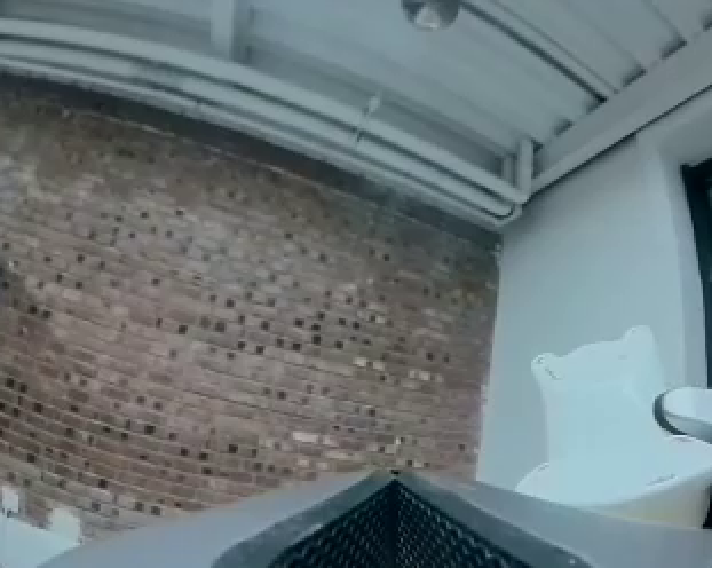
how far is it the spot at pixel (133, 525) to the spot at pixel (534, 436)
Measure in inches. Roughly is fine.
73 in
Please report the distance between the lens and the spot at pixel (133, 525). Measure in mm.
1170 mm
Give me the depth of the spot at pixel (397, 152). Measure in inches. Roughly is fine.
66 in
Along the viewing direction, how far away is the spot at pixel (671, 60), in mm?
1017 mm
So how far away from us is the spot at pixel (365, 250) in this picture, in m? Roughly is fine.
1.83 m
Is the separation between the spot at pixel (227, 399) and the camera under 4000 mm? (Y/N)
Y
